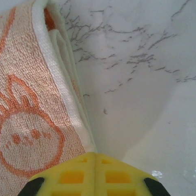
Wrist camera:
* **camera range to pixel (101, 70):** 97 mm
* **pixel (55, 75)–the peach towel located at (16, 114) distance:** 38 mm
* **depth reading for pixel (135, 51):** 91 mm
